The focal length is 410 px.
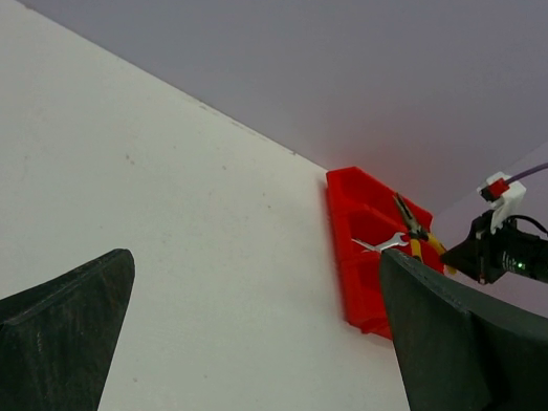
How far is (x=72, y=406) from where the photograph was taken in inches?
4.09

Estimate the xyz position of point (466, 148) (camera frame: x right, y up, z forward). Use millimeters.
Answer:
(454, 134, 964)

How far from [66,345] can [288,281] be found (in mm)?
581

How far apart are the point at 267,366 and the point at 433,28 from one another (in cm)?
63.3

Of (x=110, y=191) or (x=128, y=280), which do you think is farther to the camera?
(x=110, y=191)

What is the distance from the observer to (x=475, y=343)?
0.261 ft

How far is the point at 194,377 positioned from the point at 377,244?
0.544m

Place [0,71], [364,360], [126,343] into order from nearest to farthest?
[126,343] < [0,71] < [364,360]

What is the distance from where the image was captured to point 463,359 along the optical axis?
0.276ft

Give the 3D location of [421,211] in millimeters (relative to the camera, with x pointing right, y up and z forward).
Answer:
(368, -15, 1021)

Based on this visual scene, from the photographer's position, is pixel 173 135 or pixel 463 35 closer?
pixel 173 135

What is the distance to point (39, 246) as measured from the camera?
1.453ft

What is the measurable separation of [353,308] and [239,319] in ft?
0.748

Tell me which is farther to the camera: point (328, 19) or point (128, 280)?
point (328, 19)

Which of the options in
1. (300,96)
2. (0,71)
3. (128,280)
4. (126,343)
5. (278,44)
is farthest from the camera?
(300,96)

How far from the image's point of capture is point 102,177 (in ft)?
1.807

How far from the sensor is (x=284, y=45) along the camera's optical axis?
73.4 cm

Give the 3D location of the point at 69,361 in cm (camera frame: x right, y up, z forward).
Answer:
(-5.2, -4.0, 10.3)

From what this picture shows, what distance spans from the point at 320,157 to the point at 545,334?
89.3 cm

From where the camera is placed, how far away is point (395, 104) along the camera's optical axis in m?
0.851

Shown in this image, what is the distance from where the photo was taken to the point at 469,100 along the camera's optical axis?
0.856m

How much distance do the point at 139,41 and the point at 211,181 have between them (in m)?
0.275

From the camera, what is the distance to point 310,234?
2.579 feet
